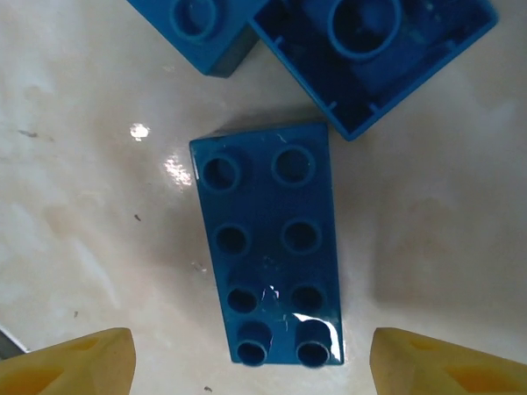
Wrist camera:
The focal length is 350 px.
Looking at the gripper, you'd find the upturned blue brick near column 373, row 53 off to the right in this shot.
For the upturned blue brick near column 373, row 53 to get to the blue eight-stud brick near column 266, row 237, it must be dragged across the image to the left.
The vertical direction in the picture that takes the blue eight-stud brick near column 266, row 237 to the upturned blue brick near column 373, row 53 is up.
